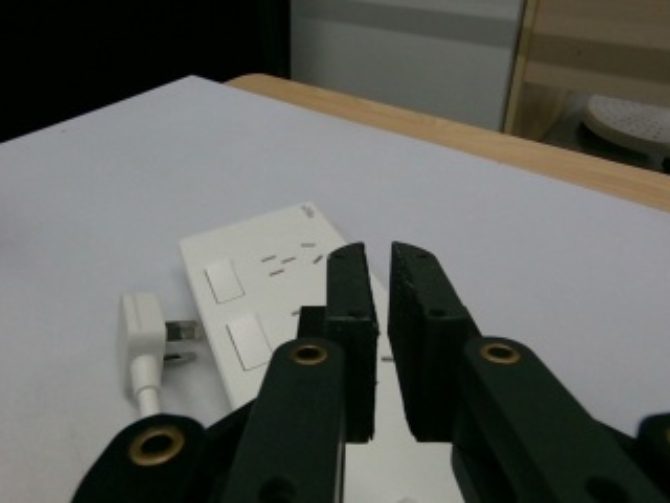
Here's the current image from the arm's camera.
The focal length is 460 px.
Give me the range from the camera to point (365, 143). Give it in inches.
I'd say 15.8 in.
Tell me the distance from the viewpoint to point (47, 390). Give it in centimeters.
Estimated at 21.4 cm.
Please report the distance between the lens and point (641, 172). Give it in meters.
0.375 m or so.
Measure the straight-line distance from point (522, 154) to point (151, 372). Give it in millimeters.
356 mm or so.
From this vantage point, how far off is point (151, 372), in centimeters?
It's about 19.0 cm away.
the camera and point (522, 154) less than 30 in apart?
yes
